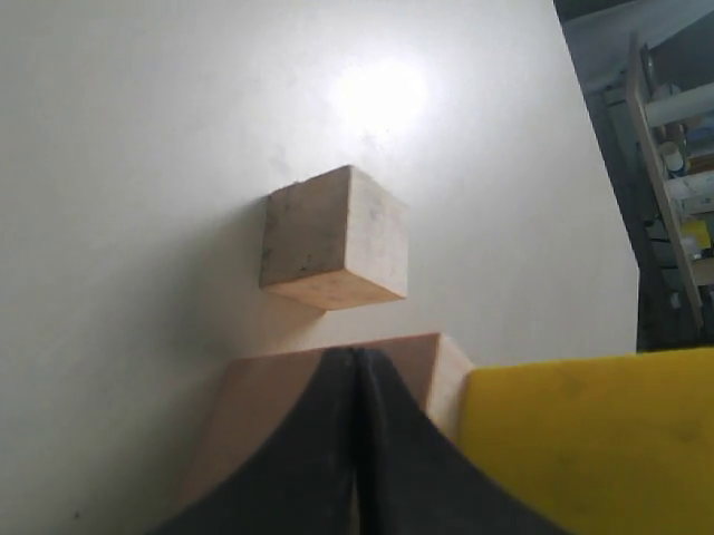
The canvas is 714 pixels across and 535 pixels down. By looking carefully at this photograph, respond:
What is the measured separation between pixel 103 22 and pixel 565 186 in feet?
1.678

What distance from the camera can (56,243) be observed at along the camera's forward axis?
0.471ft

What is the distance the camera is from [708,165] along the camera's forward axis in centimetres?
166.2

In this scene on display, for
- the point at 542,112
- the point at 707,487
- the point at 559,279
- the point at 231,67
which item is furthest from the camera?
the point at 542,112

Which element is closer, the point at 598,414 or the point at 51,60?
the point at 598,414

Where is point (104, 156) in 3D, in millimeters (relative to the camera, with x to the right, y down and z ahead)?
(-72, -25, 159)

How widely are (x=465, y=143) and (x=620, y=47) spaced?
1874 millimetres

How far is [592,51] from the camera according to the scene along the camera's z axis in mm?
1983

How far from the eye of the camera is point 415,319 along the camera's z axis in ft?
0.922

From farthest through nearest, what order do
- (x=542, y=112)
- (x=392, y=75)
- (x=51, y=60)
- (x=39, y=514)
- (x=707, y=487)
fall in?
1. (x=542, y=112)
2. (x=392, y=75)
3. (x=51, y=60)
4. (x=39, y=514)
5. (x=707, y=487)

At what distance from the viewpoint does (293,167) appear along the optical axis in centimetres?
22.7

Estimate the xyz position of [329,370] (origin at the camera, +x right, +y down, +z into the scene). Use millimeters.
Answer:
(-5, 24, 102)

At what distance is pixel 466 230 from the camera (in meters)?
0.355

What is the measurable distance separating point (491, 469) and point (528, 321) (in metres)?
0.310

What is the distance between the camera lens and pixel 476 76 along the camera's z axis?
43.1 cm

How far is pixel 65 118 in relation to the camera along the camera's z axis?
0.151 metres

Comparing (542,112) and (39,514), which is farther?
(542,112)

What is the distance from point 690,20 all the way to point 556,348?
1953 mm

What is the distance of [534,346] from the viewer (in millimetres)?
409

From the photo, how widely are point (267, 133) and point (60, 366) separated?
11.5 cm

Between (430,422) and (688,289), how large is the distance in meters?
1.668

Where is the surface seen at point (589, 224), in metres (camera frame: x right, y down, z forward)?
(0.270, -0.021, 0.635)

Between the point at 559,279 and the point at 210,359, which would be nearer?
the point at 210,359
